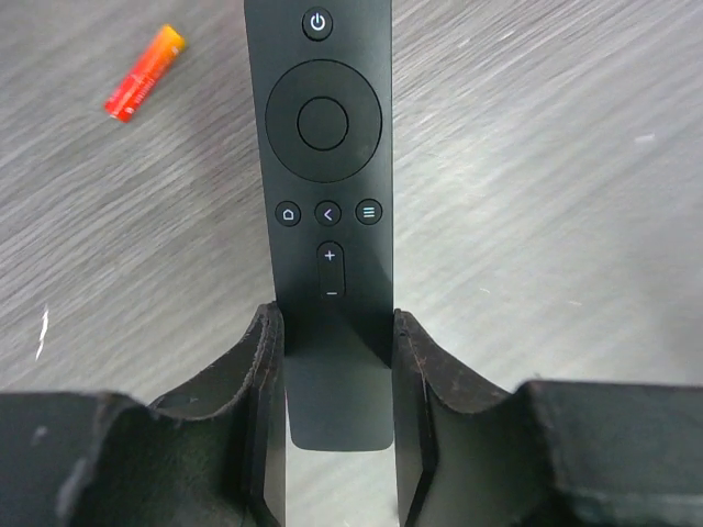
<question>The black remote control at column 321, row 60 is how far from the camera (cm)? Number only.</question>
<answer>10.8</answer>
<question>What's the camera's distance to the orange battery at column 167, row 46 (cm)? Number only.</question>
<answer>17.0</answer>
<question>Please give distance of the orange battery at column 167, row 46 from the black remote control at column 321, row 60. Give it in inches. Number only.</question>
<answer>3.8</answer>
